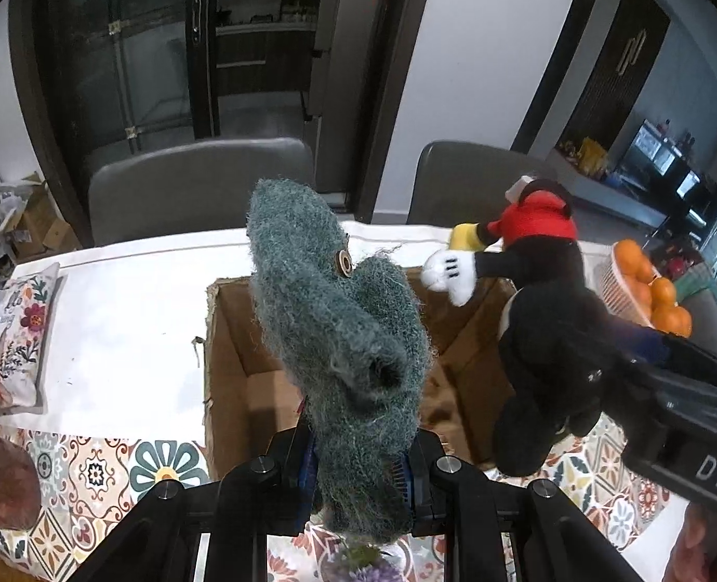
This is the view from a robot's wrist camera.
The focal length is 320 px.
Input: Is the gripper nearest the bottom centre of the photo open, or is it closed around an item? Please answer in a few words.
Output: Closed around a fuzzy item
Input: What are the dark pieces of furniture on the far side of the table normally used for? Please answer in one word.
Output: Sitting
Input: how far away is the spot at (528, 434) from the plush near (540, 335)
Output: roughly 3.9 centimetres
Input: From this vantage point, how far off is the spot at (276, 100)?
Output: roughly 251.8 centimetres
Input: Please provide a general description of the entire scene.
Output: The photo shows a table partly covered by a white cloth and a colourful patterned covering, with an open cardboard box on it. Black gripper parts extend into view, with a fuzzy grey-green knitted item in front of the box and a Mickey Mouse plush toy held upside down to the right. Dark chairs, a glass-panelled door and a container of oranges are visible beyond.
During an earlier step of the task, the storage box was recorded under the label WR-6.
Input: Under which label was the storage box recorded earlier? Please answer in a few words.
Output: WR-6
